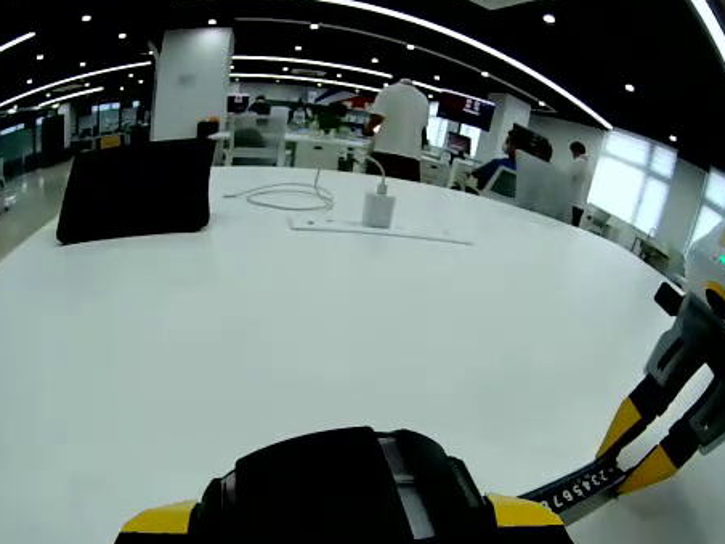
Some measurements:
### the depth at the spot at pixel (539,73)?
3.93 m.

### Please report the distance between the lens and the spot at pixel (611,178).
4.58 m.

### For the log: distance between the spot at pixel (607,193) and the spot at pixel (79,470)?
6.48 m.

### What's the distance to the spot at pixel (281,219) from the camera position?
0.50 m.

### what depth is the spot at pixel (491,142) at
5.82 m.

### Say whether the spot at pixel (196,413) is located less than 0.12 m from the camera that shot this. Return a boolean.
False

### how much further is the spot at pixel (607,193) than the spot at pixel (79,470) from the cam
4.57 m.

### Measure the straight-line distance from the spot at pixel (196,413) to the spot at pixel (539,73).
5.57 m.

